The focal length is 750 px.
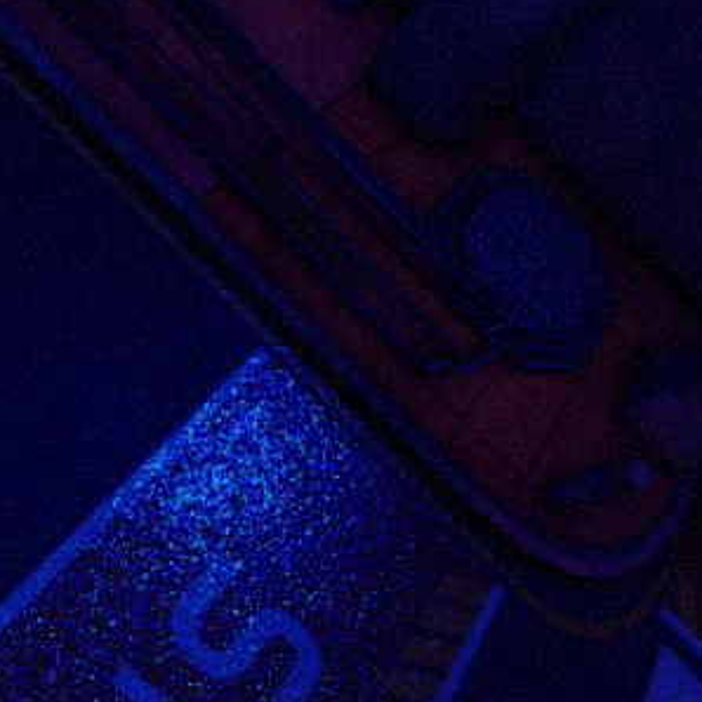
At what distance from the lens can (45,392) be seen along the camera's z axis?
5216 mm

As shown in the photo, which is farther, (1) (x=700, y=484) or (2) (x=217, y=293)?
(1) (x=700, y=484)

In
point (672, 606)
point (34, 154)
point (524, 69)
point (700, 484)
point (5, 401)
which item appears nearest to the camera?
point (5, 401)

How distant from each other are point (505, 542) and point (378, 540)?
3.61 feet

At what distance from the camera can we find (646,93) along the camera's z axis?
266 inches

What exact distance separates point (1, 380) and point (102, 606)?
1.53 m

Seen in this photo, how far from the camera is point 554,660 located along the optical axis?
6.24 m

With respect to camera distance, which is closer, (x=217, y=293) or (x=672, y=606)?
(x=217, y=293)

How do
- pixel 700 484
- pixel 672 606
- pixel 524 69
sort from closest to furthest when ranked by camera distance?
pixel 524 69, pixel 672 606, pixel 700 484

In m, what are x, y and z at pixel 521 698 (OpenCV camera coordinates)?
(1.29, 2.47, 6.02)

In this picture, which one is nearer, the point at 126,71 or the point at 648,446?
the point at 126,71

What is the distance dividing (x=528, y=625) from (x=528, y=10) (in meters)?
4.83

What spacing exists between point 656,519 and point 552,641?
1.50 metres

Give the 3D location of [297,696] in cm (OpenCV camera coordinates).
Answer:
(-30, 212, 535)

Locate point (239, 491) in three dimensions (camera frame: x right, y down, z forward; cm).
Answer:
(-74, 90, 557)

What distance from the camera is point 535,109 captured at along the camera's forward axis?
24.9ft

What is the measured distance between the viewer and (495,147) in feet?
25.0

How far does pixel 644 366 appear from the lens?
24.0 ft

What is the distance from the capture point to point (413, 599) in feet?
19.3

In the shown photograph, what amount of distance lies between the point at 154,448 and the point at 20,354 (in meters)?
1.07

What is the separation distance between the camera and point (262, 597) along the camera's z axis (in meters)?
5.43

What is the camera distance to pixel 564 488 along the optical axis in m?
6.14

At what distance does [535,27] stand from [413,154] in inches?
71.6
